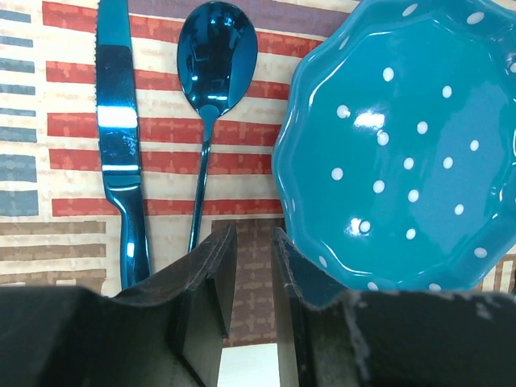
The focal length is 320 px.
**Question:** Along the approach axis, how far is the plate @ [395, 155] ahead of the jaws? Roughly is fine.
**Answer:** roughly 67 millimetres

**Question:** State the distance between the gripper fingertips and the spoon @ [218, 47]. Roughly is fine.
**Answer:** roughly 88 millimetres

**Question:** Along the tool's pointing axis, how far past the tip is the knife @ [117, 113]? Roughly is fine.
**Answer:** roughly 52 millimetres

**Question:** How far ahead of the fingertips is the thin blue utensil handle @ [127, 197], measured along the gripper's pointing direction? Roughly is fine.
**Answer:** roughly 23 millimetres

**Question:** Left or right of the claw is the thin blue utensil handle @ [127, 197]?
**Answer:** left

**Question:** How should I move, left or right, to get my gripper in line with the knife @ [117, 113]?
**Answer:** left

